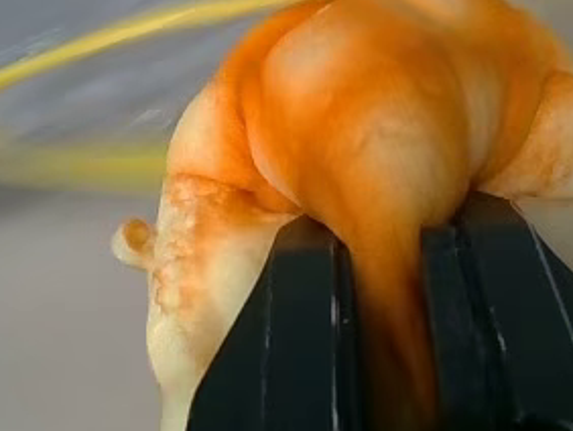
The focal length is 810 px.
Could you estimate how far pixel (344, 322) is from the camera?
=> About 7.0cm.
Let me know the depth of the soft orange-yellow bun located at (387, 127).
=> About 8.0cm.
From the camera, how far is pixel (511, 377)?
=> About 6.2cm.
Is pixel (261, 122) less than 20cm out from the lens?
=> Yes.
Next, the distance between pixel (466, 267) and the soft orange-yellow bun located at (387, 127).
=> About 1.6cm.
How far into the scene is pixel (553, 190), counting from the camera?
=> About 9.4cm.
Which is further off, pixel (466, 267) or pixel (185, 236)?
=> Pixel (185, 236).
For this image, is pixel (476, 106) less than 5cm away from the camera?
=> No.
